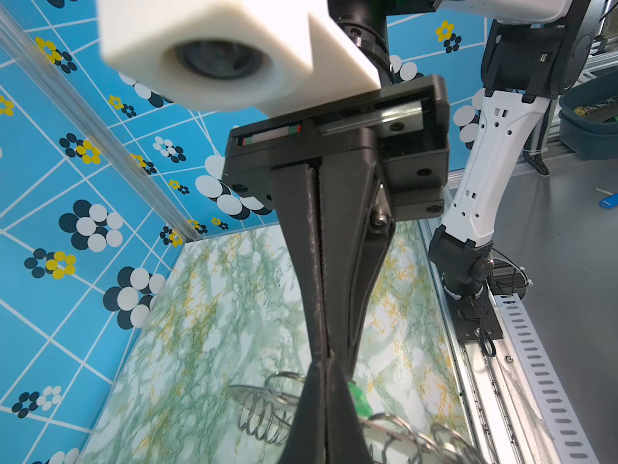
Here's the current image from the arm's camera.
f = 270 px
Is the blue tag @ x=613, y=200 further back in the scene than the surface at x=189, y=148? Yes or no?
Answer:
No
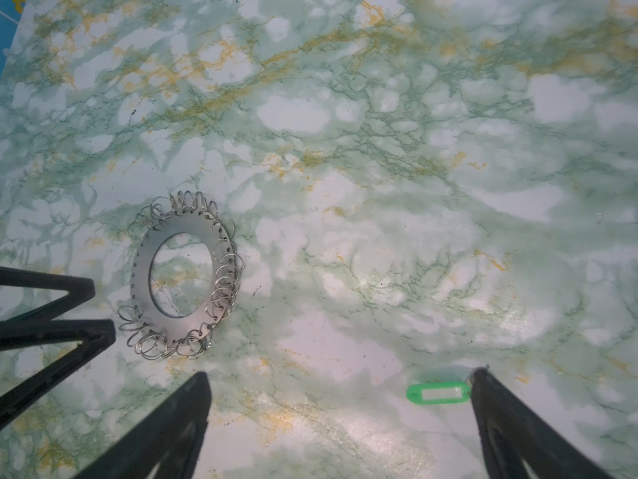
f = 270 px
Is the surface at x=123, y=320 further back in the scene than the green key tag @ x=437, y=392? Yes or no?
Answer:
Yes
